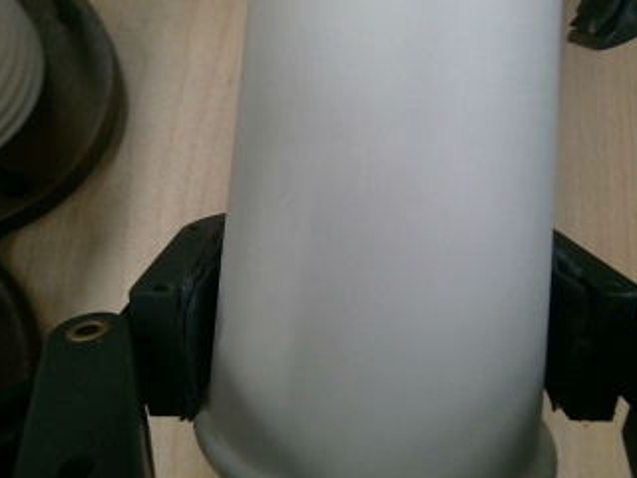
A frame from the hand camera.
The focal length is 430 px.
Is the spot at (592, 357) more than 4 centimetres from where the picture was taken?
yes

From where this photo was taken, how far away is the spot at (40, 150)?
That's 14.2 centimetres.

Checking: how far is the spot at (293, 162) from my camera right now?
About 6.3 centimetres.

